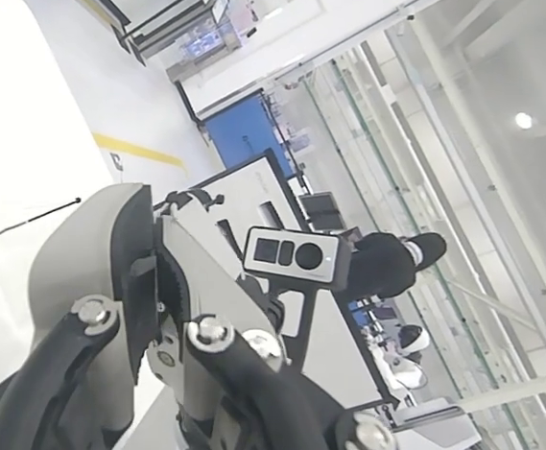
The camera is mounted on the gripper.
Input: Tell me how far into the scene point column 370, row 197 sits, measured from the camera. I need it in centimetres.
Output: 483.3 cm
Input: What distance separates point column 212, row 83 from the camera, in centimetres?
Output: 317.1 cm
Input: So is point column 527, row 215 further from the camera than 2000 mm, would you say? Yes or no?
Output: Yes
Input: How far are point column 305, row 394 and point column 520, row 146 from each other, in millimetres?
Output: 4508 mm
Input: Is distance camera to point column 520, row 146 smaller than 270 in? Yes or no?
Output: Yes
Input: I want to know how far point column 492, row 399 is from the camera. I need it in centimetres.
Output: 460.9 cm
